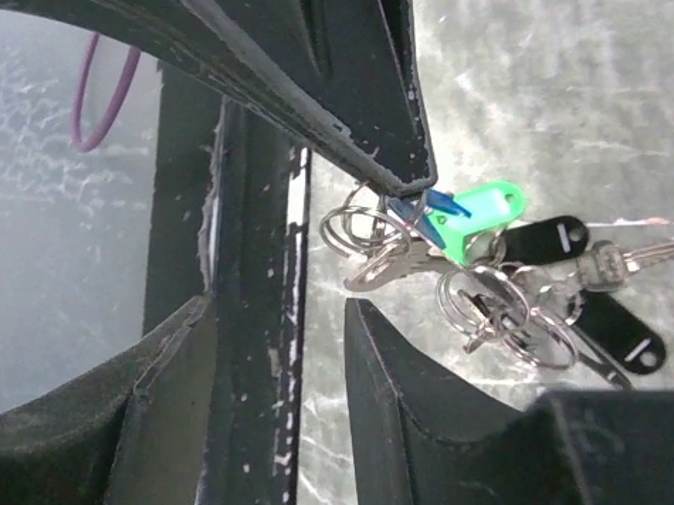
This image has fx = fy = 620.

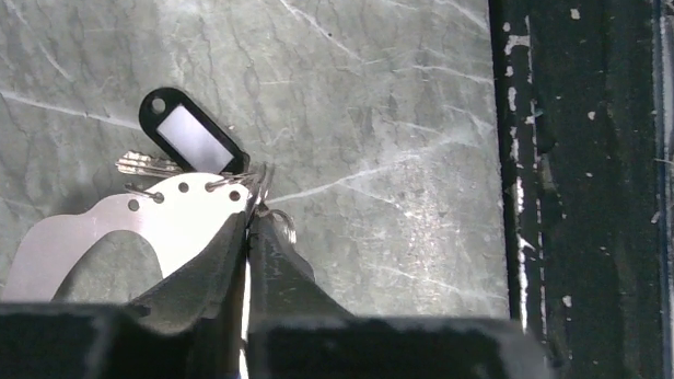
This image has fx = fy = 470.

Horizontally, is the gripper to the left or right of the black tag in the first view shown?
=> left
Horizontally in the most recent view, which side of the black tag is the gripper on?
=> right
